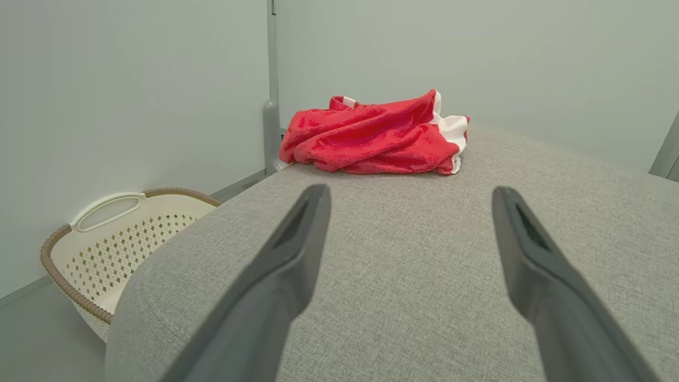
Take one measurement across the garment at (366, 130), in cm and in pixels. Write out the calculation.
True size ≈ 20.2 cm
Edges: (288, 130), (466, 132)
Size in the image = √((466 - 288)² + (132 - 130)²) = 178 px
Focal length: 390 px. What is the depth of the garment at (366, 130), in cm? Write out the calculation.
Distance from the camera = focal length × true size / size in the image = 390 × 20.2 / 178 = 44.3 cm
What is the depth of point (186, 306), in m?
0.279
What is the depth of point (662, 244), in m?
0.358
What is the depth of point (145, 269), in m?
0.316
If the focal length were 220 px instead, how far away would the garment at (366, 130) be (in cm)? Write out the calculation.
Distance from the camera = focal length × true size / size in the image = 220 × 20.2 / 178 = 25.0 cm
